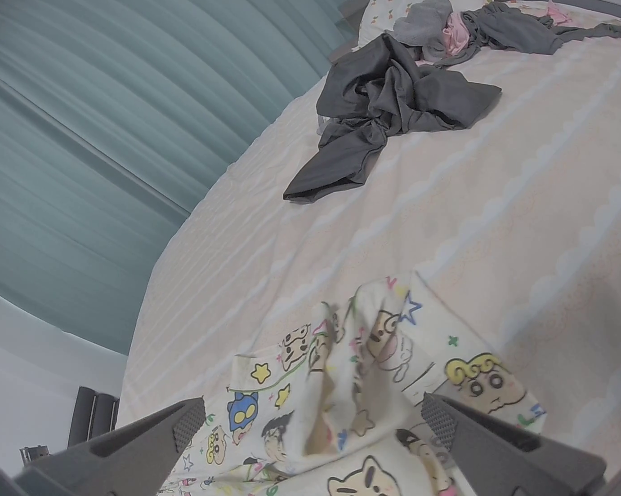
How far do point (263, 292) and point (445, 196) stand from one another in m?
0.248

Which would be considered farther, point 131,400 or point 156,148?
point 156,148

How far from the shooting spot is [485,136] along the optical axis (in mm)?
211

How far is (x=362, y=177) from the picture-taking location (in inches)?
11.76

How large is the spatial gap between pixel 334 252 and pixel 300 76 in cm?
145.7

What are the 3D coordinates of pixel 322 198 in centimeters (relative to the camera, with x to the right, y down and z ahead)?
(1.8, -7.2, 34.2)

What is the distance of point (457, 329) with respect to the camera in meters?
0.137

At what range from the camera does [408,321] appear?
16.4 centimetres

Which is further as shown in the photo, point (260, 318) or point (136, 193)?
point (136, 193)

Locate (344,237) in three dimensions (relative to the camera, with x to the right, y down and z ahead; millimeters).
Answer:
(38, -12, 263)

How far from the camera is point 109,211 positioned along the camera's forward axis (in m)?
1.241

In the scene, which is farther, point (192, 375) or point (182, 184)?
point (182, 184)

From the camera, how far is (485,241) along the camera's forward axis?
0.158 meters

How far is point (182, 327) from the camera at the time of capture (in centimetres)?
45.1

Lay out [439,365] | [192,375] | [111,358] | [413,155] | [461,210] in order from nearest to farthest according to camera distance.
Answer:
[439,365], [461,210], [413,155], [192,375], [111,358]

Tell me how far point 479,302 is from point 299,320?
0.168 m

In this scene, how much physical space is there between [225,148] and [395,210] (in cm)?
136.6

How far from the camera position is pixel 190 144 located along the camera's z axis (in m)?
1.250

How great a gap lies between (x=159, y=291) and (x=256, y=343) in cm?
76.2

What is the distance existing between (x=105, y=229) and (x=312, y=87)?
61.01 inches

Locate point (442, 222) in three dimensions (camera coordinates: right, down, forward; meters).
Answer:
(0.117, -0.025, 0.193)

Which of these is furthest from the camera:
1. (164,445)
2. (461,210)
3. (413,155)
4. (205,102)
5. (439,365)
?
(205,102)

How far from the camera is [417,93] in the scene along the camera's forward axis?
0.263 m
